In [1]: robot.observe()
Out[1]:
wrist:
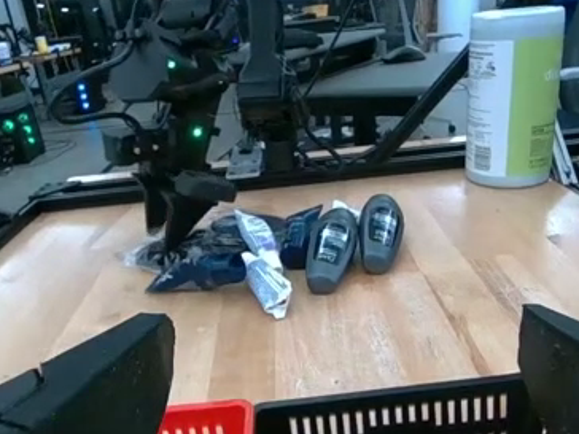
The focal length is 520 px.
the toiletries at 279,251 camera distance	19.7 inches.
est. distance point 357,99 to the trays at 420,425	35.8 inches.
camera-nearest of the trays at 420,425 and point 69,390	Point 69,390.
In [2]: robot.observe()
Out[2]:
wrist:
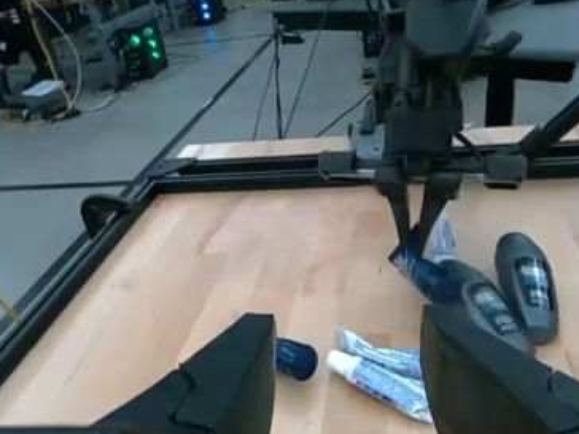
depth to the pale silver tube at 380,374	15.5 inches.
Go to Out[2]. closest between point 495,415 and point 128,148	Point 495,415.
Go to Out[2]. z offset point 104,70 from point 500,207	170.7 inches.
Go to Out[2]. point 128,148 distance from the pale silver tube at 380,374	129.7 inches.
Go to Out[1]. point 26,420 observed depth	2.3 inches.
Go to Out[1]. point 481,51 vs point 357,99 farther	Point 357,99.
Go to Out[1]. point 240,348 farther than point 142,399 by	12.4 inches.
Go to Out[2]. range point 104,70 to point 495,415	211.6 inches.
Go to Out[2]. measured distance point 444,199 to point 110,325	13.8 inches.
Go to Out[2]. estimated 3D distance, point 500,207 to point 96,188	107.3 inches.
